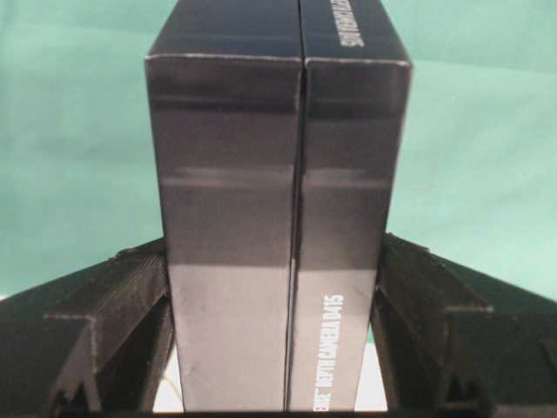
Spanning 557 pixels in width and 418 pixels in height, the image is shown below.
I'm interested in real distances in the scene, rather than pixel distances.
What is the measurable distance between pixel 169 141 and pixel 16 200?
1.210 ft

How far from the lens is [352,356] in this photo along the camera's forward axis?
152mm

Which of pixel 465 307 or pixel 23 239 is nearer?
pixel 465 307

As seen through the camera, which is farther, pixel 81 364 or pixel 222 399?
pixel 222 399

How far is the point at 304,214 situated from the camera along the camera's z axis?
0.416 feet

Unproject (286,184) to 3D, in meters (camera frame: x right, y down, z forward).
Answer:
(0.003, -0.007, 0.122)

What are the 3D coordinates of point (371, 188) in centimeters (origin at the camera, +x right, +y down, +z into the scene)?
(2.1, -0.7, 12.2)

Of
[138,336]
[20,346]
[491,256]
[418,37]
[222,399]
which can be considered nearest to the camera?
[20,346]

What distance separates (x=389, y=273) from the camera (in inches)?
4.97

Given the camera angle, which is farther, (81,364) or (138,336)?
(138,336)

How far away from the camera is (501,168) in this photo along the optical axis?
416mm

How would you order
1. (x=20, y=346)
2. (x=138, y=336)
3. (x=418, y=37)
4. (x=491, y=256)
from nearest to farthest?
1. (x=20, y=346)
2. (x=138, y=336)
3. (x=418, y=37)
4. (x=491, y=256)

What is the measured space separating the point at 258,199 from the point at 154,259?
0.028 meters

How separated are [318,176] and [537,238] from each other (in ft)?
1.217

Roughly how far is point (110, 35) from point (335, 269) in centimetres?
31.5

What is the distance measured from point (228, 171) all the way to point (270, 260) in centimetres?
2.7

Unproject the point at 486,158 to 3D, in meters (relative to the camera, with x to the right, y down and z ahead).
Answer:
(0.155, -0.044, 0.413)

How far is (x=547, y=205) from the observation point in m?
0.426

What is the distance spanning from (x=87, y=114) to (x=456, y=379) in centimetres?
37.4

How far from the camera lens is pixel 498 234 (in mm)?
436

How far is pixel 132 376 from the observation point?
0.399 feet

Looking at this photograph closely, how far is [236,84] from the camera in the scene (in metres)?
0.106

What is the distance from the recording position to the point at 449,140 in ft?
1.340
